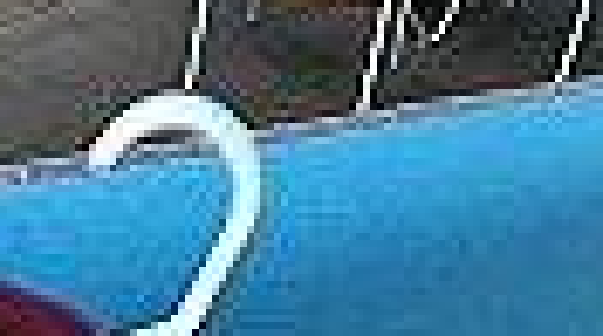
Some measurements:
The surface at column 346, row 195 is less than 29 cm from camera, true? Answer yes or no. no
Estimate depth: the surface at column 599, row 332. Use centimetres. 62.1 cm
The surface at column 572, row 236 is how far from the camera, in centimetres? 50.3 cm
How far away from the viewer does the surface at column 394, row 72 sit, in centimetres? 202.4 cm
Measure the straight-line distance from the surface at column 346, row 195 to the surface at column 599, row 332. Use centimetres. 38.6 cm
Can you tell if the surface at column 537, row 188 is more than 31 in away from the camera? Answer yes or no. no
